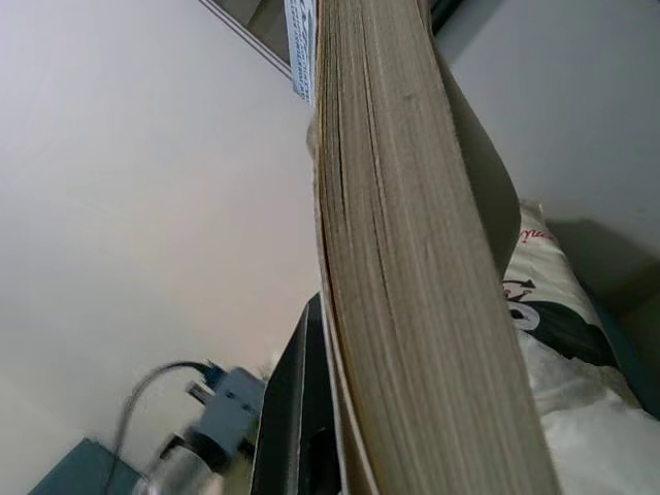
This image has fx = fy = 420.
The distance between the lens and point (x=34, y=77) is 965mm.
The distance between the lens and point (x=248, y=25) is 854mm.
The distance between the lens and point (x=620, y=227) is 896mm.
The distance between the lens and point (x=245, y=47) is 874mm.
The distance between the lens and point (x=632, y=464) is 307mm.
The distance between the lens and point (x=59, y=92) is 967mm.
